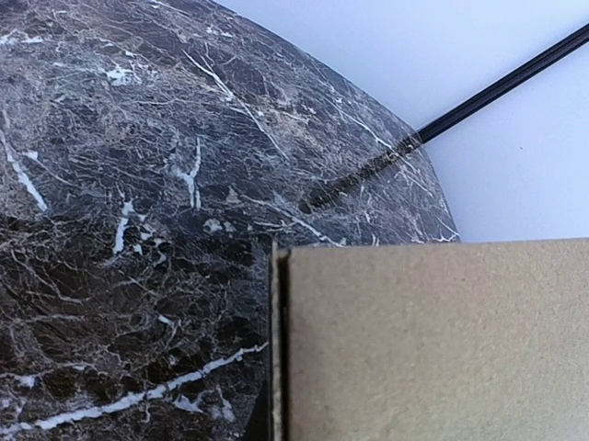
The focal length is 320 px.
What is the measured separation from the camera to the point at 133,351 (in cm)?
16.0

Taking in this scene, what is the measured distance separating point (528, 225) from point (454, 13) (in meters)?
0.494

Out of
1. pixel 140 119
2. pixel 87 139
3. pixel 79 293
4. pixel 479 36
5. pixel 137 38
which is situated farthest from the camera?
pixel 479 36

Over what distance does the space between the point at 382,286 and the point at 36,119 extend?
9.45 inches

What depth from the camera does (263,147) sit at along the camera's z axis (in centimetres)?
31.5

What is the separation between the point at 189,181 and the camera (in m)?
0.238

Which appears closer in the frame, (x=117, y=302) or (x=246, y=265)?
(x=117, y=302)

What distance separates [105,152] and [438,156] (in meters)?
0.828

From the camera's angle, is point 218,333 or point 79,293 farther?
point 218,333

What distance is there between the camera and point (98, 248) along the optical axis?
0.562 ft

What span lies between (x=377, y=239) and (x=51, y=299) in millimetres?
351

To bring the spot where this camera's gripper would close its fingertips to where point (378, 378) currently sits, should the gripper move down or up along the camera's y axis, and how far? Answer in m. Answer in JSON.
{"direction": "up", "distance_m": 0.028}

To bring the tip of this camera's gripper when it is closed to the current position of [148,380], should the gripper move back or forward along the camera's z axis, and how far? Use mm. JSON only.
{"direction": "forward", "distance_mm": 65}

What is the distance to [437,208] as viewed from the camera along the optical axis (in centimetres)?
61.4

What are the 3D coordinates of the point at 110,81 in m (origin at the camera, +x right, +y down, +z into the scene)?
(-0.149, -0.120, 0.221)

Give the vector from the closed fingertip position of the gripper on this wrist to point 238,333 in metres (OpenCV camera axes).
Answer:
(-0.036, 0.025, 0.120)

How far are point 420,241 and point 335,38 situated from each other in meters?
0.398

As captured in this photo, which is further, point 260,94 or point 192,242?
point 260,94

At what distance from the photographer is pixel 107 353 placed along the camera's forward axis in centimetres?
15.0

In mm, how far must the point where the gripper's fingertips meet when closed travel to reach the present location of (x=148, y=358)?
115

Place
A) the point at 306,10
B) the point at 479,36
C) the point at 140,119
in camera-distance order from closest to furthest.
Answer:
the point at 140,119 < the point at 306,10 < the point at 479,36

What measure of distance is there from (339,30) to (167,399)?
1.968 ft

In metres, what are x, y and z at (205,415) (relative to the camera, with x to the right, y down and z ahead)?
(-0.051, 0.123, 0.169)

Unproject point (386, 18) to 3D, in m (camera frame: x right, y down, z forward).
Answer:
(0.188, -0.381, 0.486)

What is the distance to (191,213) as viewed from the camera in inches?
9.00

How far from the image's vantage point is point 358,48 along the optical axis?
0.546 meters

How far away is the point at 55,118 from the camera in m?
0.177
